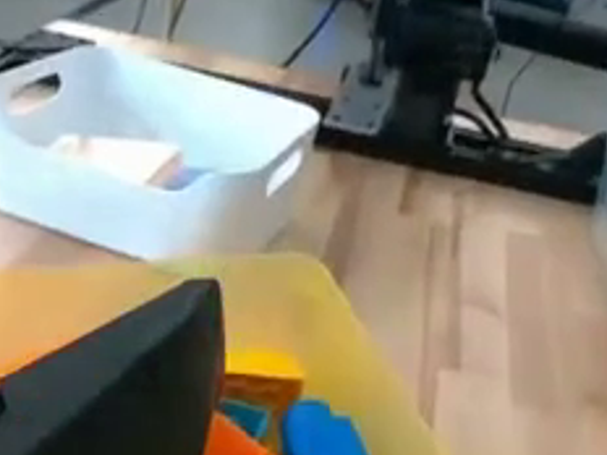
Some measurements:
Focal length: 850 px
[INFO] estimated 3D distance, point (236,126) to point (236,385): 10.2 in
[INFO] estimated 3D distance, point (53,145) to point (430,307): 11.0 in
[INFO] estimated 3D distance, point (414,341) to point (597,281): 7.1 in
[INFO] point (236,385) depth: 16.9 in
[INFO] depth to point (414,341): 20.8 in
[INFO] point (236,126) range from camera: 25.1 in
